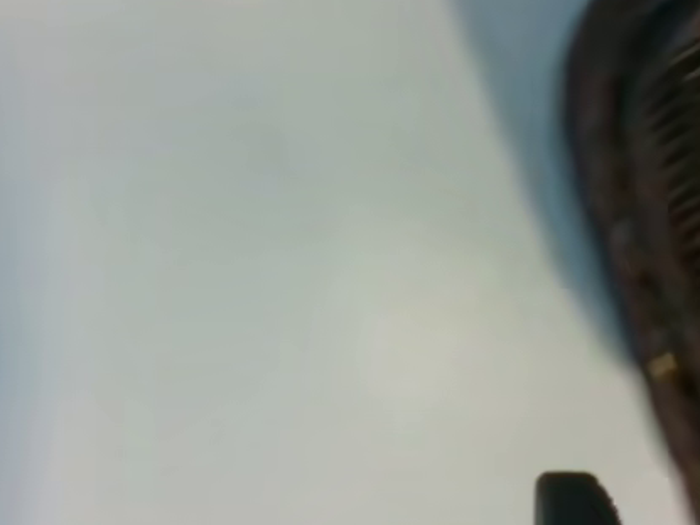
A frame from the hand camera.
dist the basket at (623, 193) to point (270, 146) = 11 centimeters
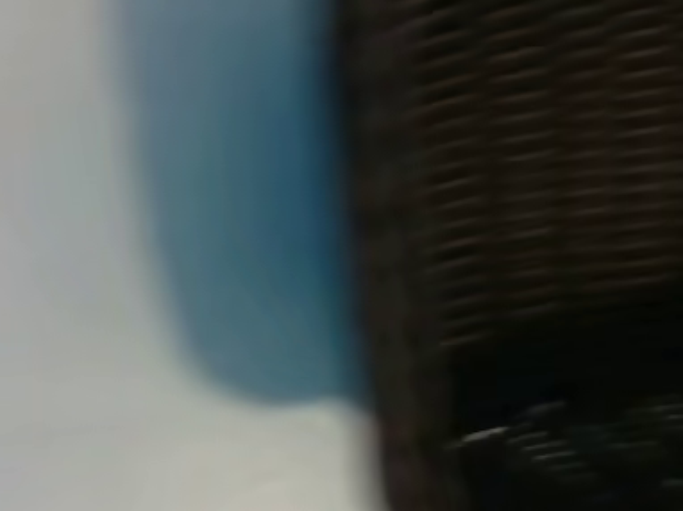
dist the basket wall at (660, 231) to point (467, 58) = 10 centimeters
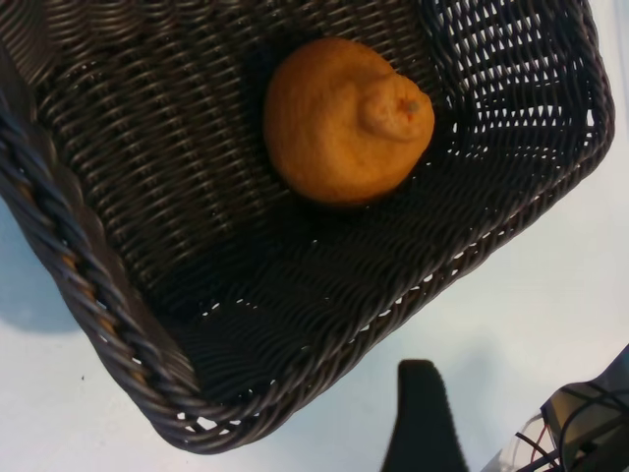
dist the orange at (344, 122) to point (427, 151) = 12 centimeters
